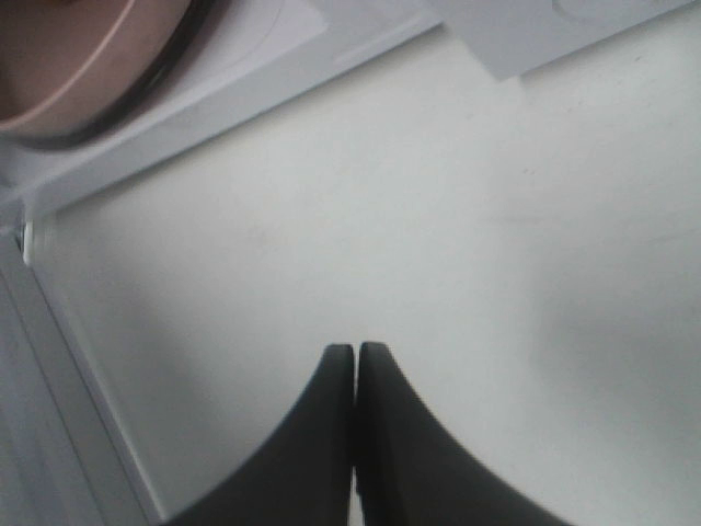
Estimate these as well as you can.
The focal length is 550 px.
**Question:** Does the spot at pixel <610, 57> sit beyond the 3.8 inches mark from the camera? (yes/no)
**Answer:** Yes

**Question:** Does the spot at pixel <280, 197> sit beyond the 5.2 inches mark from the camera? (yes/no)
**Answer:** Yes

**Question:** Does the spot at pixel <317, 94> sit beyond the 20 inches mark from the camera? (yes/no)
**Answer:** No

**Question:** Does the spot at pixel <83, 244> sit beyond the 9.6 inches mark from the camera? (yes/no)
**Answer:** Yes

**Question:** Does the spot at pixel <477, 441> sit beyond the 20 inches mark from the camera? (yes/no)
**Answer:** No

